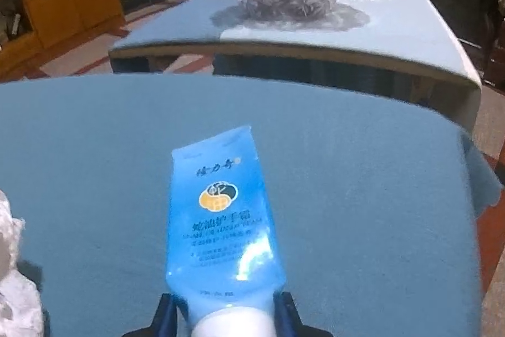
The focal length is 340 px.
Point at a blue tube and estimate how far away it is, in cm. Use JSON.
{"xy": [223, 261], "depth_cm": 12.9}
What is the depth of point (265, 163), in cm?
25.0
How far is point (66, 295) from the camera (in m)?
0.20
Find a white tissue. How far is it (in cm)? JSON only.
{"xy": [4, 316], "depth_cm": 13.9}
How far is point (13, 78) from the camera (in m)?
2.10
